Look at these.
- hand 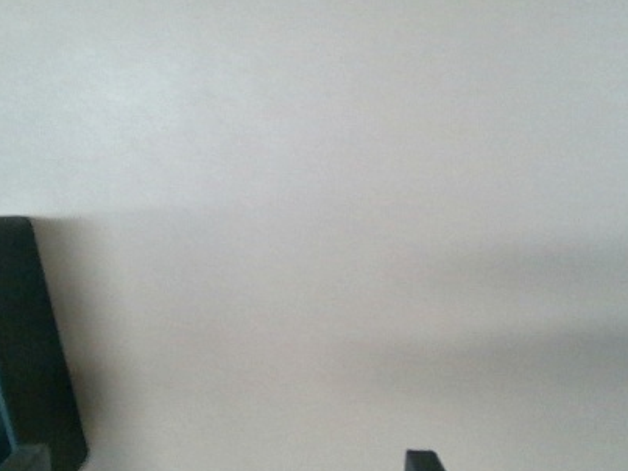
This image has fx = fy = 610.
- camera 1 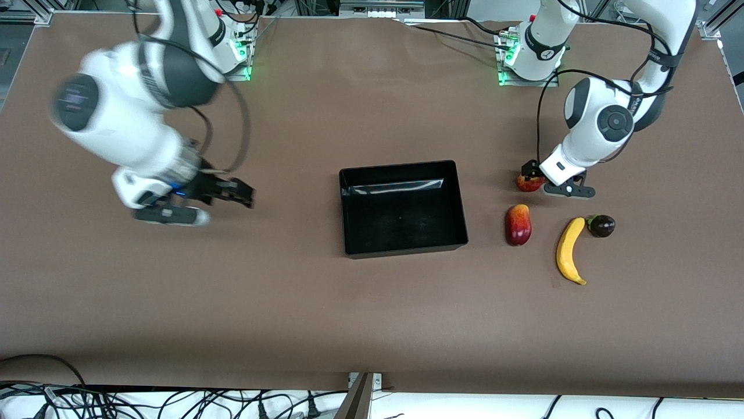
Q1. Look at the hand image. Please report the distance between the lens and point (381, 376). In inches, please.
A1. 18.6

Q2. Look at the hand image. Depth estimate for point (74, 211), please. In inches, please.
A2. 18.9

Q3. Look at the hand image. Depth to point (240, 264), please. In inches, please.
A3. 18.6

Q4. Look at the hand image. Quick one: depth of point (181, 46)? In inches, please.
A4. 18.0

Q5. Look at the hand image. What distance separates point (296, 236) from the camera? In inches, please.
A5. 18.3

